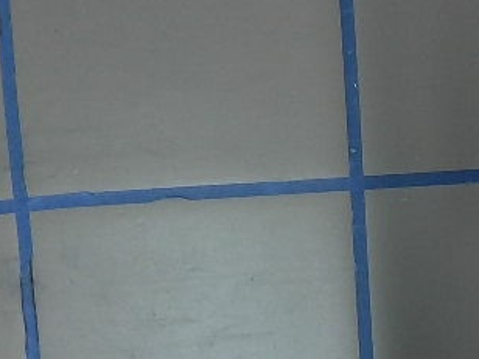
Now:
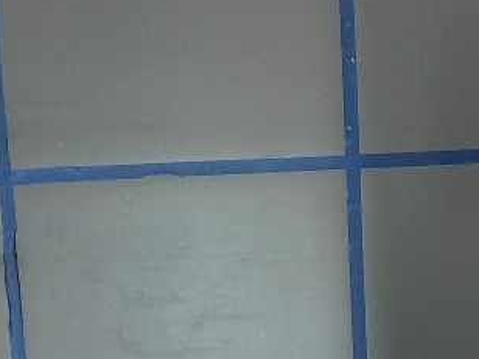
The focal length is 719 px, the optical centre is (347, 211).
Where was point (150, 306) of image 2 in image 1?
[162, 327]
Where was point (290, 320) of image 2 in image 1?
[298, 339]
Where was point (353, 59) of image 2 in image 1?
[356, 85]
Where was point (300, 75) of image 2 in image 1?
[305, 101]
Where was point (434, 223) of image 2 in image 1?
[437, 241]
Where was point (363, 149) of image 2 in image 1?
[366, 171]
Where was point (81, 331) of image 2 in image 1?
[96, 352]
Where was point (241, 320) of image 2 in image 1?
[251, 339]
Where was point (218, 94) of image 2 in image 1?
[226, 120]
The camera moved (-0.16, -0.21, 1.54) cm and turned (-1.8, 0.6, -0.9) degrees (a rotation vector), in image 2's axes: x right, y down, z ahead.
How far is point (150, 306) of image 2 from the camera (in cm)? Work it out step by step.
Same point in image 1: (162, 327)
Lens distortion: small
With the camera's turn undone = (162, 327) rotated by (1.8, -0.6, 0.9) degrees = (153, 301)
Disparity in y = 301 - 306 = -5 px, too small to triangulate
Depth ≈ 50.9 cm
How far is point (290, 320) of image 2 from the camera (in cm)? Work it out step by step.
Same point in image 1: (298, 339)
Lens distortion: small
With the camera's turn undone = (298, 339) rotated by (1.8, -0.6, 0.9) degrees = (289, 315)
Disparity in y = 315 - 320 = -5 px, too small to triangulate
Depth ≈ 51.1 cm
